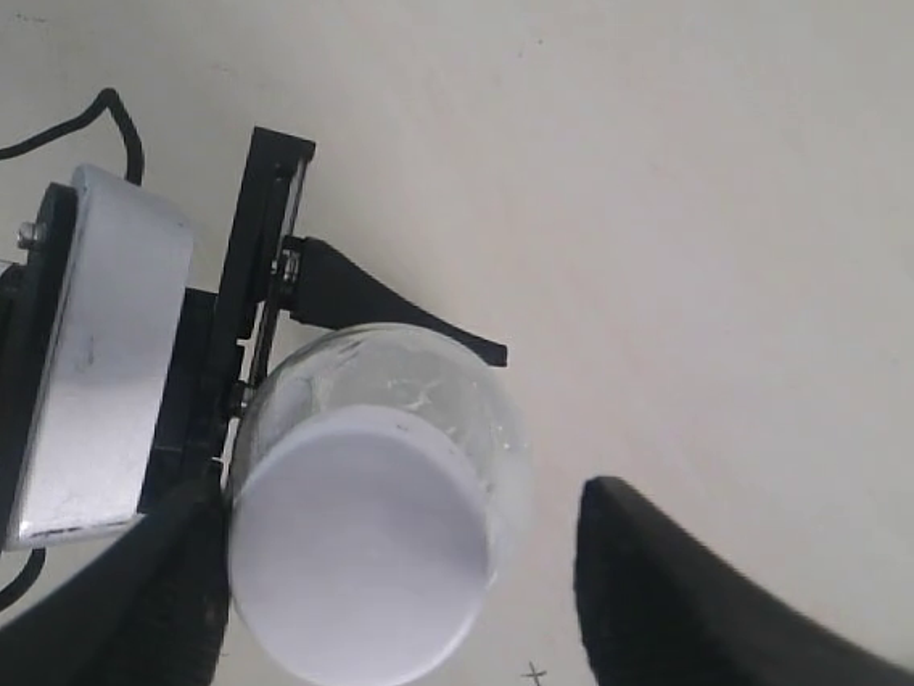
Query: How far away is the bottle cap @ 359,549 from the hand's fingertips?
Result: Around 0.8 centimetres to the bottle cap @ 359,549.
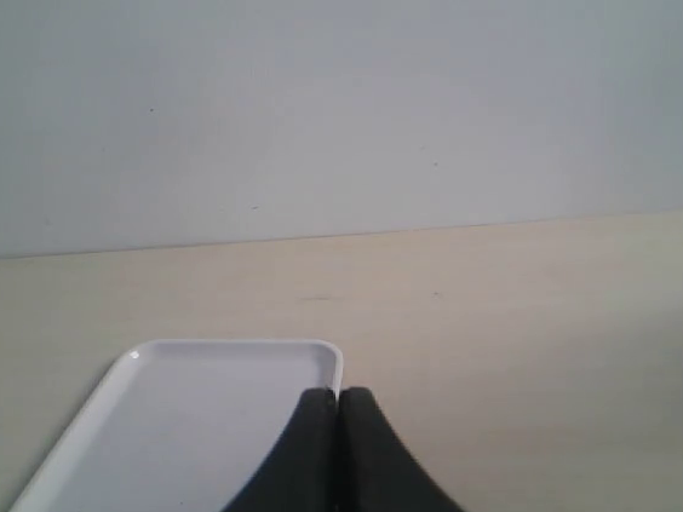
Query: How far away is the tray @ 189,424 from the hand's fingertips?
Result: Around 35.3 centimetres to the tray @ 189,424.
